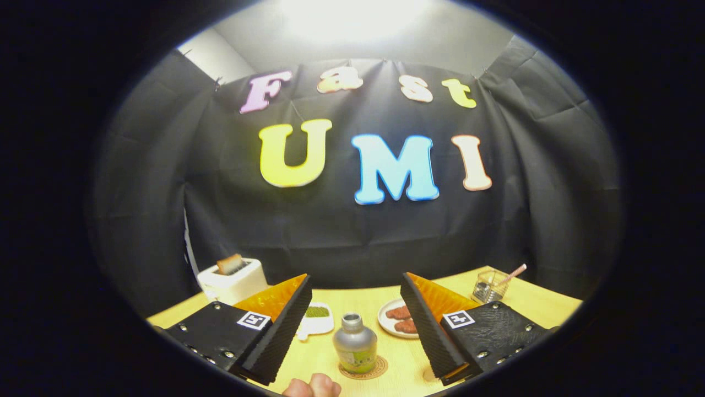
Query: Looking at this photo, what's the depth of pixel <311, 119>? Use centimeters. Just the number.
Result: 64.4
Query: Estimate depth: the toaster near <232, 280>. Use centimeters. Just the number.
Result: 29.3
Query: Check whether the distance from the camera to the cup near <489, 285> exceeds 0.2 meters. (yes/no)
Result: Yes.
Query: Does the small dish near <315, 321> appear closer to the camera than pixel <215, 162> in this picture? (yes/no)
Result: Yes.
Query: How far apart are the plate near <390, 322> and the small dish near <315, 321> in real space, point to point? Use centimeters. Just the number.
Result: 17.8
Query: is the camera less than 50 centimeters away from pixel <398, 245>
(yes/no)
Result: No.
